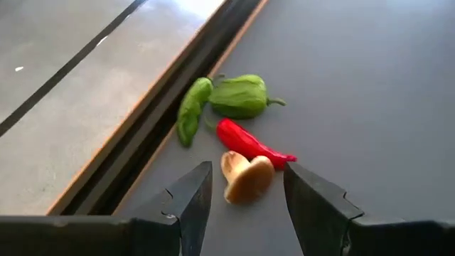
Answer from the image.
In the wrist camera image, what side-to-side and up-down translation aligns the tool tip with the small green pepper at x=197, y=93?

In the plane normal to the approach direction, the tool must move to align with the small green pepper at x=197, y=93 by 3.2 cm left and 2.5 cm up.

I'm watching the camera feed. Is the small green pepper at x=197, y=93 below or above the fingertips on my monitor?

In the 2D image, the small green pepper at x=197, y=93 is above the fingertips.

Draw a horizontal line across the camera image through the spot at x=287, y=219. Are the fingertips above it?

Yes.

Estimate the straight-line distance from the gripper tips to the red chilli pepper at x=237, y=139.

Measured from the fingertips, the red chilli pepper at x=237, y=139 is 4.0 cm away.

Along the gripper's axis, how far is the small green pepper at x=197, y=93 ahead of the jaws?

The axial distance from the jaws to the small green pepper at x=197, y=93 is 6.1 cm.

